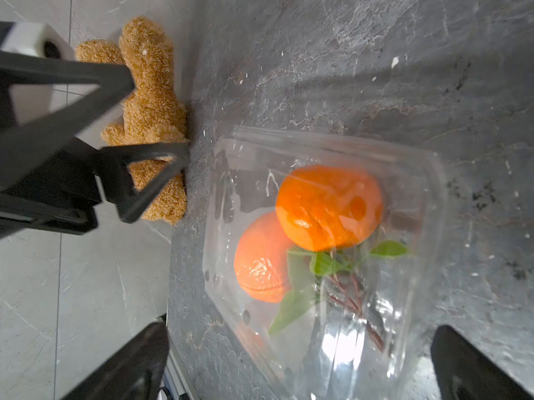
Would a student be correct in claiming the camera is closer to the teddy bear at column 155, row 113 than to the orange at column 329, row 199?

No

In a nearest-first ordering of the teddy bear at column 155, row 113 and the orange at column 329, row 199 by distance from the camera, would placing the orange at column 329, row 199 first be correct or wrong?

Correct

Turning the camera which way, left or right, would succeed in moving the teddy bear at column 155, row 113 toward the centre of the frame?

Left

Counting everything to the gripper's left as seen by the camera, is the teddy bear at column 155, row 113 one of the things counted?

Yes

With y growing downward, would a filter keeping objects whose y is smaller than the y of the teddy bear at column 155, row 113 keep the orange at column 329, row 199?

No

